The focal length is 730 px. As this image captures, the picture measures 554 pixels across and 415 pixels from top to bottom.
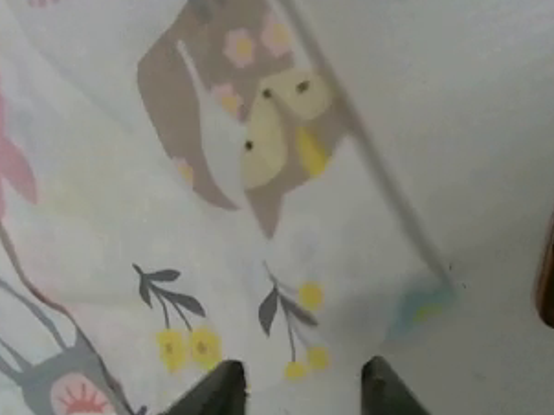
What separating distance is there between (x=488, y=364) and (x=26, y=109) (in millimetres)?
147

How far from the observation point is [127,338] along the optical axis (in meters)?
0.235

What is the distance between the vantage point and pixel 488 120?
0.516ft

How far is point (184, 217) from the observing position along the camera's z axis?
20.5 centimetres

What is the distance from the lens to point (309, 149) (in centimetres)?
17.9

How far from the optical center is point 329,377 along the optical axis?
0.205m

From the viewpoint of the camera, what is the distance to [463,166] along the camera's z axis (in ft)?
0.537

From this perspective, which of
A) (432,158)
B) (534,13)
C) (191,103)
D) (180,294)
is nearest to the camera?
(534,13)

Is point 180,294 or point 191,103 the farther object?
point 180,294

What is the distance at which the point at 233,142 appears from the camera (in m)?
0.188

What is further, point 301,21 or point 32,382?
point 32,382

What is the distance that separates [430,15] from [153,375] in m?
0.145

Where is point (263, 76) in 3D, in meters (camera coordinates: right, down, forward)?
(-0.003, -0.031, 0.177)

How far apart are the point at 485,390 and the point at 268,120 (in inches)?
3.51

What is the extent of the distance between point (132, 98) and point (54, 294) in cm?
8.1

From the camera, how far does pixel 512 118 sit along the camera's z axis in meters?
0.155

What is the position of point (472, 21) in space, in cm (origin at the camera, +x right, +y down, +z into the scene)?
(4.0, -3.8, 15.1)

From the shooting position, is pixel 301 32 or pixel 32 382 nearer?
pixel 301 32

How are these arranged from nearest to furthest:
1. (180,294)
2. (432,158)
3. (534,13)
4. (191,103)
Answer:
(534,13)
(432,158)
(191,103)
(180,294)

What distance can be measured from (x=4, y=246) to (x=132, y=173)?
0.212 ft

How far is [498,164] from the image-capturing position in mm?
160

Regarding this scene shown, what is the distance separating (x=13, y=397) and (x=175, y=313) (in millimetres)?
97

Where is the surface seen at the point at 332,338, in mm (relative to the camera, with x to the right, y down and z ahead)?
(16, 36, 198)
